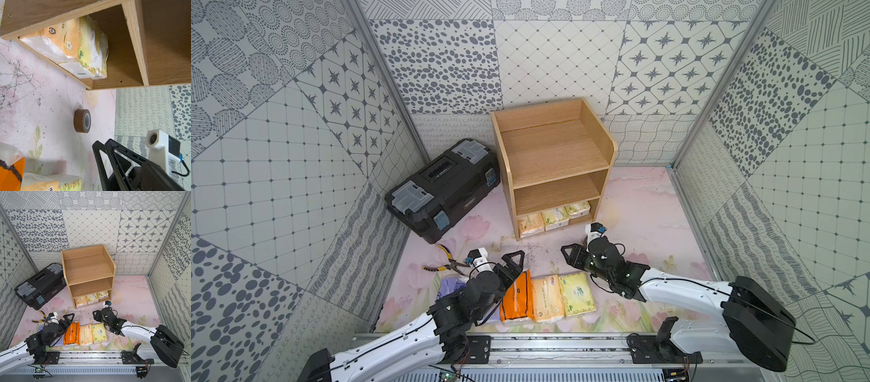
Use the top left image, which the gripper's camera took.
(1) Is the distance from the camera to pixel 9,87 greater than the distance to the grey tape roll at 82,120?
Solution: No
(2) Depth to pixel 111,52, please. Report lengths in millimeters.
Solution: About 467 millimeters
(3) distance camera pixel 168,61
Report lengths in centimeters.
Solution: About 41.5 centimeters
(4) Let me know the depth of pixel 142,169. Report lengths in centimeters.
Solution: About 10.6 centimeters
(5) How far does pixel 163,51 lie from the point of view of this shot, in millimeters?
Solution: About 424 millimeters
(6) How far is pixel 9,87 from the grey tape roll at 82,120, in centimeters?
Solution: About 21.2 centimeters
